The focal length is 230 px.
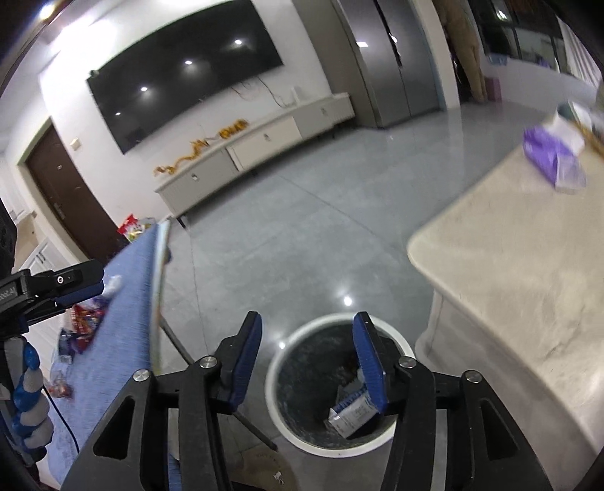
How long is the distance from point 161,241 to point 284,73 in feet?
6.517

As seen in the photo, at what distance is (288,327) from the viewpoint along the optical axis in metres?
0.717

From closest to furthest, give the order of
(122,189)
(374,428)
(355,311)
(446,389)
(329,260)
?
(446,389) < (374,428) < (355,311) < (329,260) < (122,189)

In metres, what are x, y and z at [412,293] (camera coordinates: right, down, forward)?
(0.313, 0.106, 0.643)

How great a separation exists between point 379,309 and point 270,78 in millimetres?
2019

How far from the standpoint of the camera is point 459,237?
22.9 centimetres

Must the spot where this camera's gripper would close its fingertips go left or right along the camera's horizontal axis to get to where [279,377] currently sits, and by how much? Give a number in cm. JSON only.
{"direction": "left", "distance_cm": 4.7}

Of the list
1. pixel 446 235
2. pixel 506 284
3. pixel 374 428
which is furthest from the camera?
pixel 374 428

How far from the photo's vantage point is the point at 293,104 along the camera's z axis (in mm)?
1756

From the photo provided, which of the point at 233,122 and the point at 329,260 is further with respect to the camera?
the point at 233,122

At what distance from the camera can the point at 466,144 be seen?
1.150 metres

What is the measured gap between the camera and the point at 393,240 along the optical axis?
81.7 cm

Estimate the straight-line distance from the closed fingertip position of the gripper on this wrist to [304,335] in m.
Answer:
0.278

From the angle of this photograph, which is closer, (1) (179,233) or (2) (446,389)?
(2) (446,389)

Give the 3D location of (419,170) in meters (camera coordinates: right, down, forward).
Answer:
(0.606, -0.471, 1.086)

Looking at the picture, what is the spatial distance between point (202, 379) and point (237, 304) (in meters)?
0.847

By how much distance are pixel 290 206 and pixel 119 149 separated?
5.146ft

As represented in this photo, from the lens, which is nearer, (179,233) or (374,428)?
(374,428)

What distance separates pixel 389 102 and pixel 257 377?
2.078 m

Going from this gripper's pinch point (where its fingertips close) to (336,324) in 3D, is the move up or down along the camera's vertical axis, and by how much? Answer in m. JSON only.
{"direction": "down", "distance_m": 0.079}

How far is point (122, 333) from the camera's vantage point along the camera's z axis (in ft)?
0.820

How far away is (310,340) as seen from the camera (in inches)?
15.71

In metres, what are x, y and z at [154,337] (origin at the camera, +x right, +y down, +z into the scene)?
(-0.190, 0.099, 0.233)

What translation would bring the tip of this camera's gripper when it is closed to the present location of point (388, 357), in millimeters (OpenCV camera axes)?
(31, 2, -48)

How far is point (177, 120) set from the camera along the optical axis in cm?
143.2

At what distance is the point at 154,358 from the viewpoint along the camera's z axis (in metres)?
0.205

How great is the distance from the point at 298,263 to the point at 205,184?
3.819 ft
